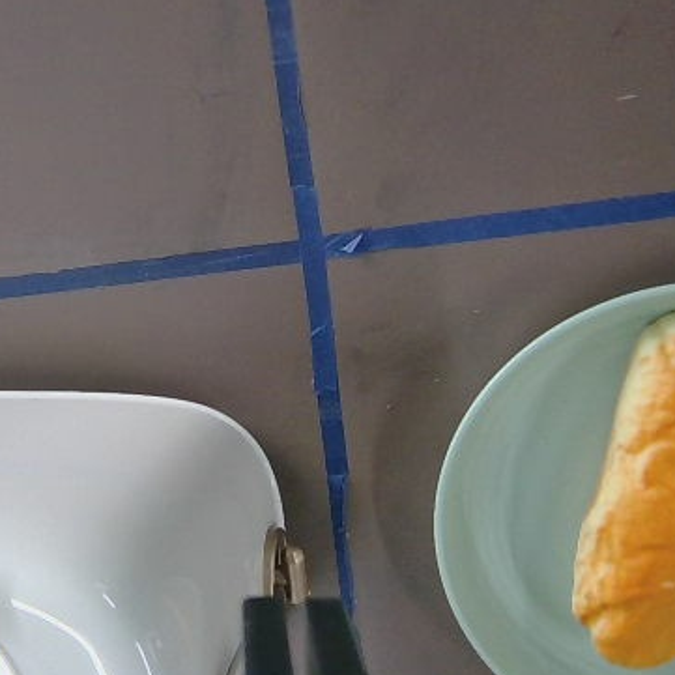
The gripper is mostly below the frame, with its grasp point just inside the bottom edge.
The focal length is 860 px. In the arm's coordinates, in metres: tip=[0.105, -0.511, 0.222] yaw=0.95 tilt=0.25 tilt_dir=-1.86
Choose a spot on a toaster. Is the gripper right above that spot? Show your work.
Toaster: at (92, 535)
Where the gripper would land: (375, 387)
Gap right in the image ~ -0.074 m
Gap up in the image ~ -0.016 m
Image right, in the arm's axes = (cos(yaw), sin(yaw)) = (cos(0.95), sin(0.95)) = (0.582, 0.813)
Image up, in the arm's axes = (-sin(yaw), cos(yaw)) = (-0.813, 0.582)
Move = gap right * image right + gap up * image up = -0.074 * (0.582, 0.813) + (-0.016) * (-0.813, 0.582) = (-0.030, -0.069) m
Target = tip + move = (0.105, -0.511) + (-0.030, -0.069) = (0.075, -0.580) m
Length of the move = sqrt((-0.030)**2 + (-0.069)**2) = 0.075 m
Lined up (within 0.02 m)? 0.075 >= 0.02, so no
